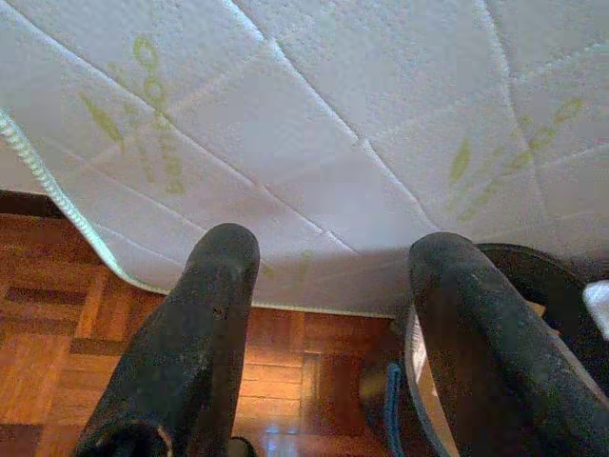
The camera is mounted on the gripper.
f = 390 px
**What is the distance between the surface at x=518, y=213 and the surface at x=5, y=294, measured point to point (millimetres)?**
739mm

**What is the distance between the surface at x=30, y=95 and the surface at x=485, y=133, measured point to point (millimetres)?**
330mm

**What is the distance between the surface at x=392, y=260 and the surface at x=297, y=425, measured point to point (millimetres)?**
315mm

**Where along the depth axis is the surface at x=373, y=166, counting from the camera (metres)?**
0.325m

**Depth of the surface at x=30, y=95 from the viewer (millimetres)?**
268mm

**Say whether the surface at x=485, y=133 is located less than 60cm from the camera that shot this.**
yep

